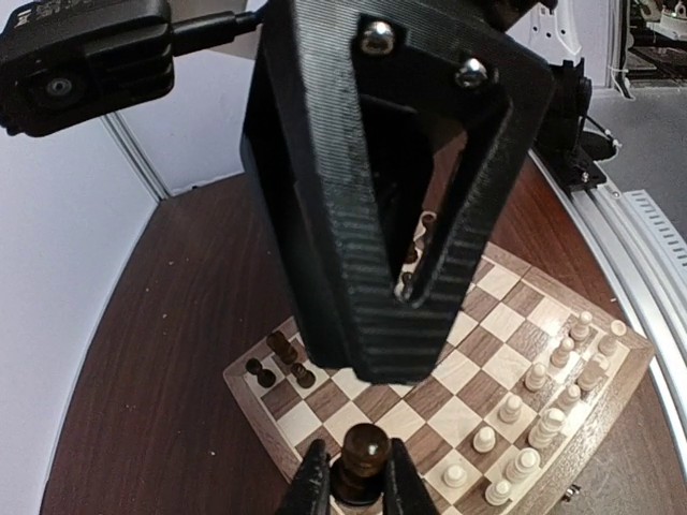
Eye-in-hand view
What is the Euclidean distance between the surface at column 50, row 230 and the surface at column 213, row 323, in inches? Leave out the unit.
13.8
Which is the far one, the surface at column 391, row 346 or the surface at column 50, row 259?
surface at column 50, row 259
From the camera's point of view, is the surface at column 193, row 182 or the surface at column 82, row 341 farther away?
surface at column 193, row 182
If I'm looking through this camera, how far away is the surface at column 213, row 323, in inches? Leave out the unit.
16.4
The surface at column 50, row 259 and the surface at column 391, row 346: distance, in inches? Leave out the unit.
24.5
